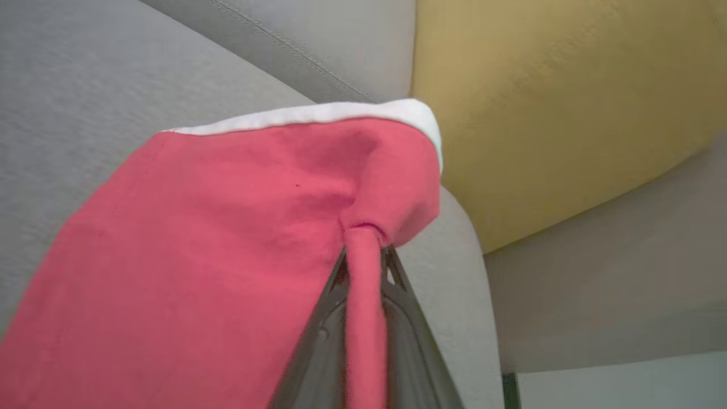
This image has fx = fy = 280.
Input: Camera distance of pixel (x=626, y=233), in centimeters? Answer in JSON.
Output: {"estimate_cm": 43.0}
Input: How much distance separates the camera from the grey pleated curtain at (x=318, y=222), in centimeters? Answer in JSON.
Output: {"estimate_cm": null}
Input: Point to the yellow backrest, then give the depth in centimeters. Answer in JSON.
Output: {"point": [539, 113], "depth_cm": 34.7}
